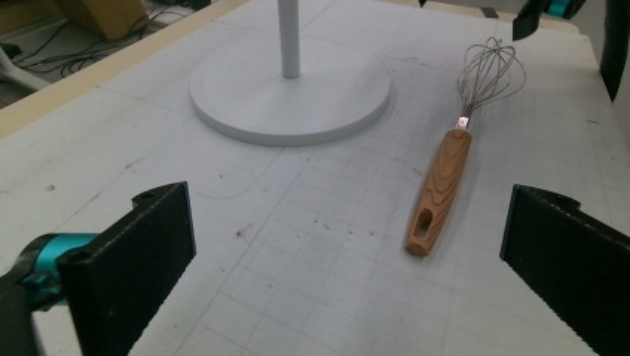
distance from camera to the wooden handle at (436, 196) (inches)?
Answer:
Approximately 8.6 in.
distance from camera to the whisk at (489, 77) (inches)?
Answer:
Approximately 14.8 in.
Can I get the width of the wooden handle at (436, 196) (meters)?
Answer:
Approximately 0.022 m.
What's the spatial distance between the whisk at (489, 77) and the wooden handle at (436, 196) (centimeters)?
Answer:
Approximately 24.0 cm.
